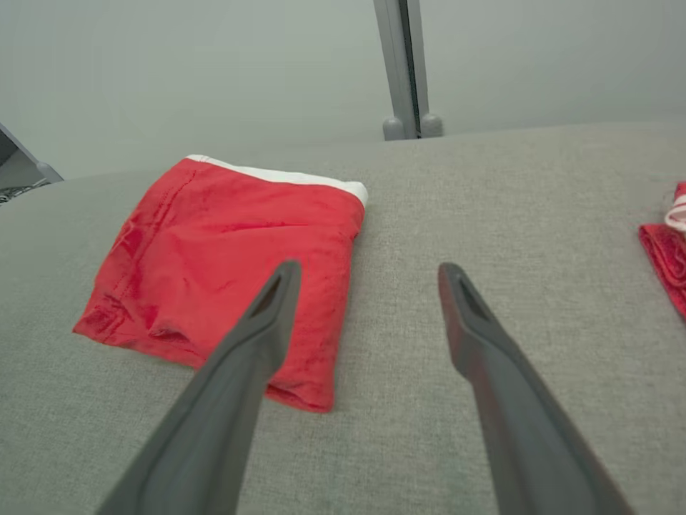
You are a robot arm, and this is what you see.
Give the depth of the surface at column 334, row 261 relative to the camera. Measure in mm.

214 mm

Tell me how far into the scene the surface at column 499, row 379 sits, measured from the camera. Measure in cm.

6.7 cm

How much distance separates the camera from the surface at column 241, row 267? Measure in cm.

21.5 cm

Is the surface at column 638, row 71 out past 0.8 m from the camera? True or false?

false

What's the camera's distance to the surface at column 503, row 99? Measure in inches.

21.8 in

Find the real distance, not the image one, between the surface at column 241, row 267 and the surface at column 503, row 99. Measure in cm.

54.3 cm

